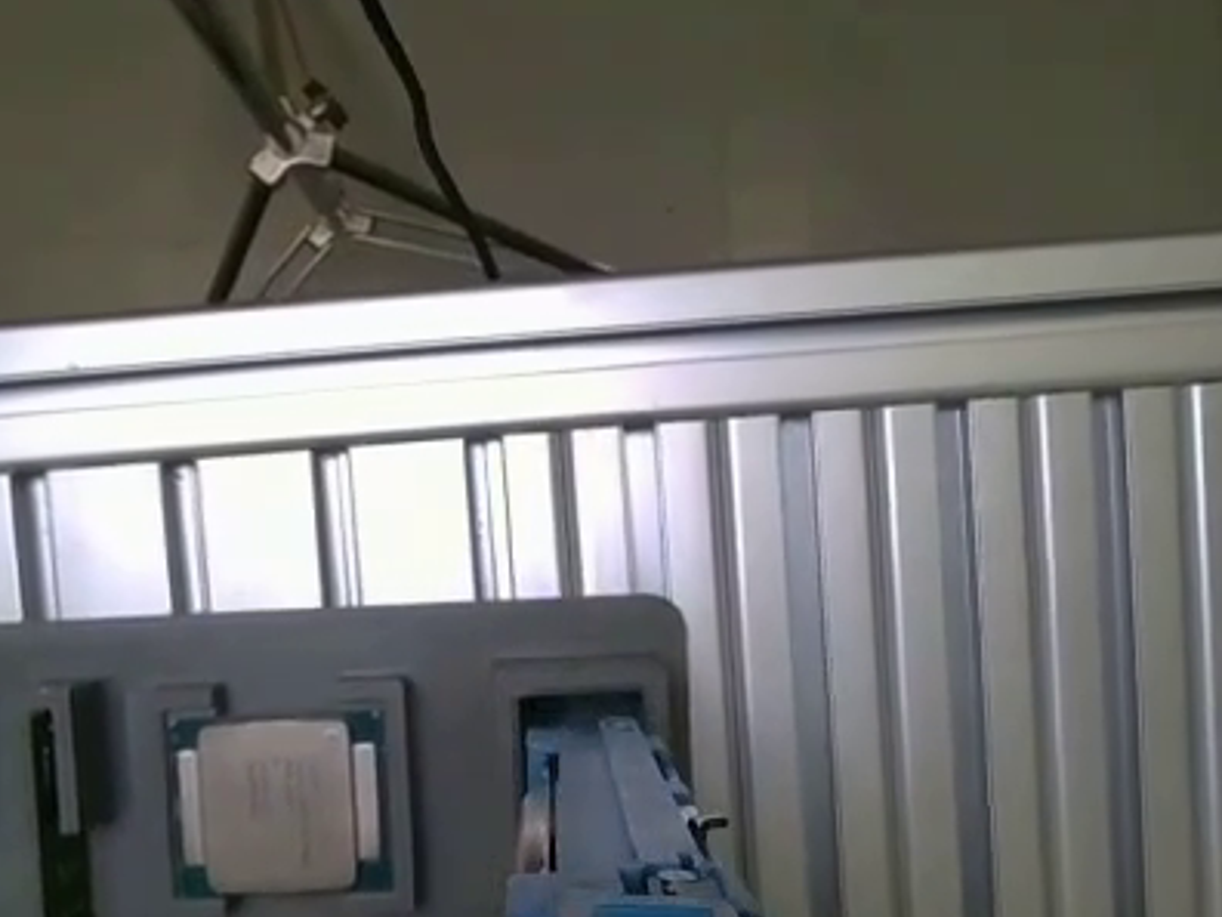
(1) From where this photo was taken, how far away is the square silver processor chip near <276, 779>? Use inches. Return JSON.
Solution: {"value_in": 11.6}
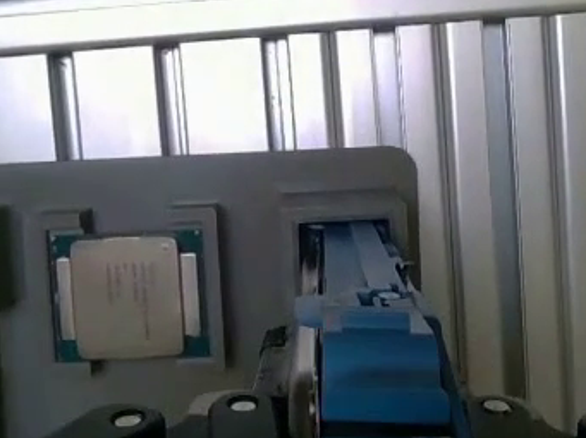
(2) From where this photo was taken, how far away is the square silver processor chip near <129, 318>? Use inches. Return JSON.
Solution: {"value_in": 9.0}
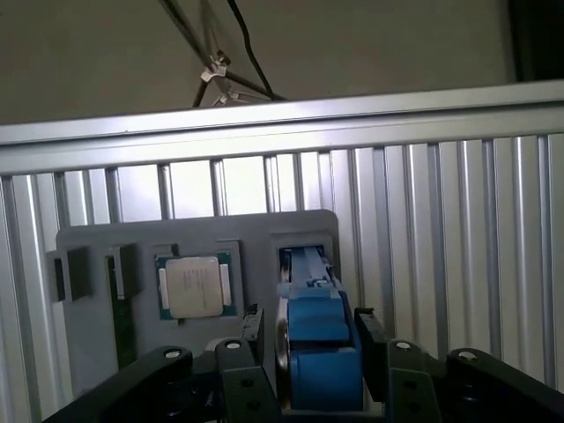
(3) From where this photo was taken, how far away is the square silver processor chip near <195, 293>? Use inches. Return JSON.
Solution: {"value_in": 9.3}
